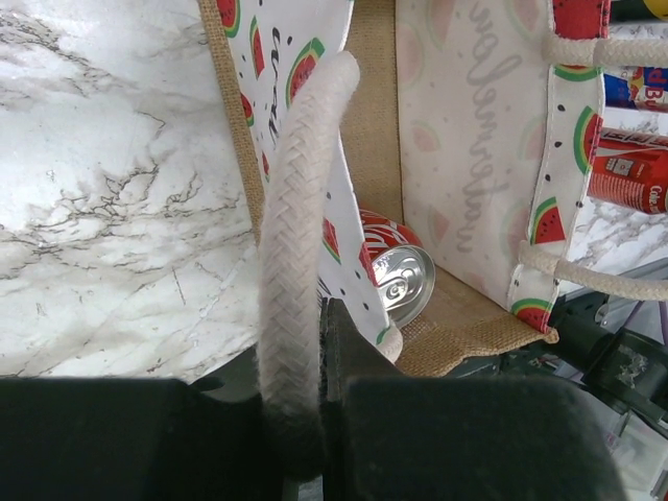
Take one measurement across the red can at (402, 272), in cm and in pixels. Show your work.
Physical size ≈ 6.5 cm
Opposite edges: (370, 211), (422, 309)
Apparent size = √((422 − 370)² + (309 − 211)²) = 111 px
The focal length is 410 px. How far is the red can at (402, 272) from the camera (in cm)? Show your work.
Distance = focal length × physical size / apparent size = 410 × 6.5 / 111 = 24.0 cm
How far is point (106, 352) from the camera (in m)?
0.28
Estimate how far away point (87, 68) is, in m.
0.22
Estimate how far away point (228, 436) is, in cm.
3.9
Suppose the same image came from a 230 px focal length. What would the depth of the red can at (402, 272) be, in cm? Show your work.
Distance = focal length × physical size / apparent size = 230 × 6.5 / 111 = 13.5 cm
